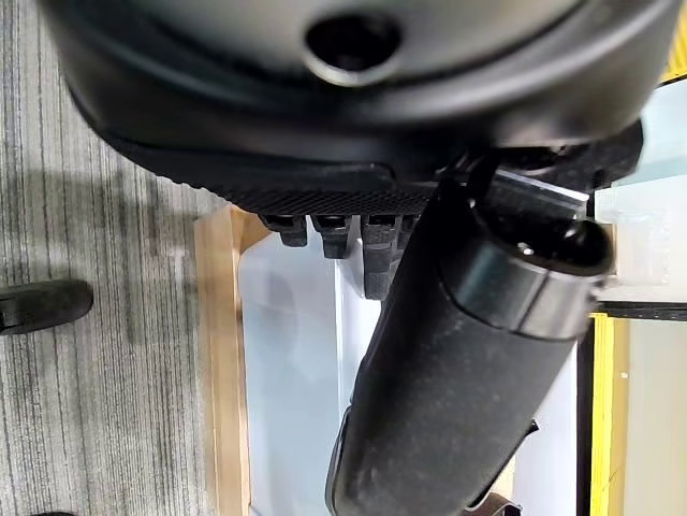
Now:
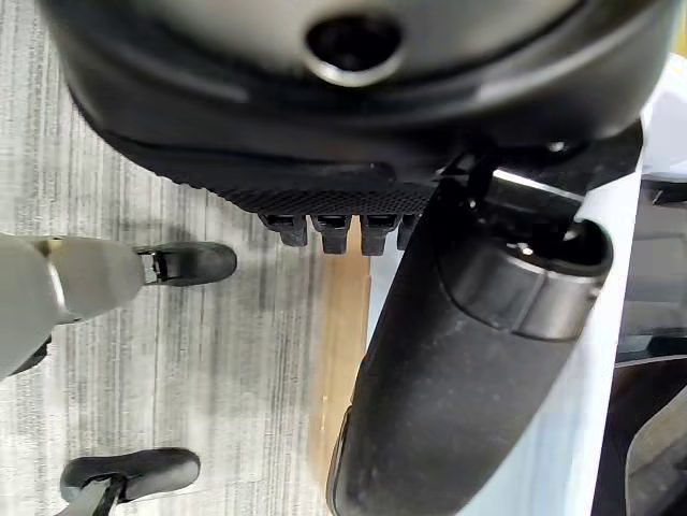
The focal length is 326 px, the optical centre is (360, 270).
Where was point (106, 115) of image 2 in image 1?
on the gripper
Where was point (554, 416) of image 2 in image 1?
hidden
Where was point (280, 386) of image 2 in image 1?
[165, 421]
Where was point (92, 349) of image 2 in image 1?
out of view
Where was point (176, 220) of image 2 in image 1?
[9, 259]
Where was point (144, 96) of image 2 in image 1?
on the gripper
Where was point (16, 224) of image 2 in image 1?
out of view
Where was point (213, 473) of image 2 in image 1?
out of view
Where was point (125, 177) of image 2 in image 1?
out of view
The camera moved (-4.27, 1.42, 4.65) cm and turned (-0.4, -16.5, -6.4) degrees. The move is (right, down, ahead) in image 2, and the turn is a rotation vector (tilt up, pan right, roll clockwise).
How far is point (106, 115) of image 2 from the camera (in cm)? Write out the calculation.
Match in image 1: it moves with the camera, so can't triangulate
Depth by eye: about 5.4 cm
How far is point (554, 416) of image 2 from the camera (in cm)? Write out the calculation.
Match in image 1: hidden, so can't triangulate
Depth by eye: about 18.0 cm
